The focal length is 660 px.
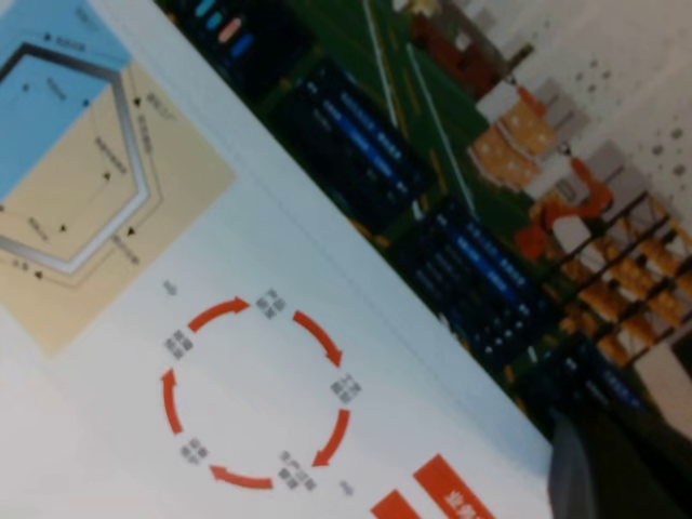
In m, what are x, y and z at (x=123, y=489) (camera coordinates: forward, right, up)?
(0.136, -0.043, -0.043)

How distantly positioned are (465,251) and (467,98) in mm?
27

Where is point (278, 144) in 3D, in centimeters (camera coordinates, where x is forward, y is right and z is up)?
(12.3, -1.1, 2.5)

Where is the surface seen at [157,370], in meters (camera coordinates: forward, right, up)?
(0.132, -0.036, -0.018)

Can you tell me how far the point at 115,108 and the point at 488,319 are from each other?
0.268 ft

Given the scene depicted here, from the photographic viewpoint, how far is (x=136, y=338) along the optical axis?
13.3 centimetres

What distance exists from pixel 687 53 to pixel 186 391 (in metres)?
0.11

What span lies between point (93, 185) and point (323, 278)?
50mm

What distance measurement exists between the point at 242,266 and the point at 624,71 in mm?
75

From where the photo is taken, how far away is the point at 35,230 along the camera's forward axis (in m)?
0.13

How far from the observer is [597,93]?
107 millimetres

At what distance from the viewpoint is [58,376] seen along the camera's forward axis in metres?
0.14

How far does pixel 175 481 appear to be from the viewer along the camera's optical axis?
0.13 meters

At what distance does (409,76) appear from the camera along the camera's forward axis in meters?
0.12

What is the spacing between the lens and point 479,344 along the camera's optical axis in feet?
0.39

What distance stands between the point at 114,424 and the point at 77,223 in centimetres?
4.1

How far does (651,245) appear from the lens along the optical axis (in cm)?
11.4

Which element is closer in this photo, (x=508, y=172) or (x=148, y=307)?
(x=508, y=172)

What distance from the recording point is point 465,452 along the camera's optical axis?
12.2cm
